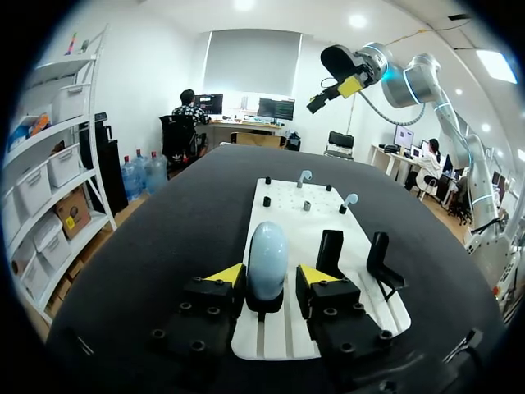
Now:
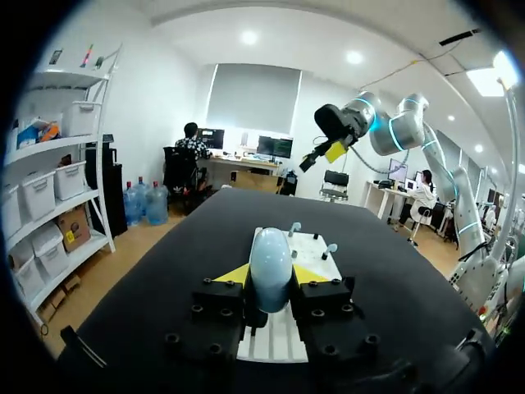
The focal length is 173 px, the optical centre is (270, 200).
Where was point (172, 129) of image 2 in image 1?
[168, 99]
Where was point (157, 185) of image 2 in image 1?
[156, 155]
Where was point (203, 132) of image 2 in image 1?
[201, 99]
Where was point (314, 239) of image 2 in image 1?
[327, 191]
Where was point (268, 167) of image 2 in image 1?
[270, 128]
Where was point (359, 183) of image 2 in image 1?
[364, 146]
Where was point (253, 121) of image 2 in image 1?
[253, 85]
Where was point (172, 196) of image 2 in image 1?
[172, 165]
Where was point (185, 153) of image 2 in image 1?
[183, 120]
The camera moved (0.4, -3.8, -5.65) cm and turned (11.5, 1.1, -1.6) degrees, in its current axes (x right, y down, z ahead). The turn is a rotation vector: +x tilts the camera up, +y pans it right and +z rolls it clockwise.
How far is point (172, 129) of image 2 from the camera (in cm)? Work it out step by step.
In image 1: (168, 99)
Lens distortion: too large to triangulate
Depth ≈ 222.2 cm
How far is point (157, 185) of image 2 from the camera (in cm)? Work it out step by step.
In image 1: (156, 155)
Lens distortion: too large to triangulate
Depth ≈ 162.1 cm
